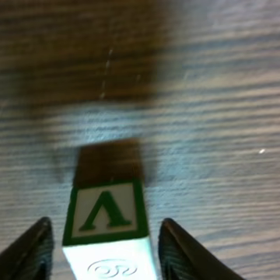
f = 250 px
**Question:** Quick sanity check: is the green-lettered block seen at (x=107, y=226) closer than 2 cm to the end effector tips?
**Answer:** yes

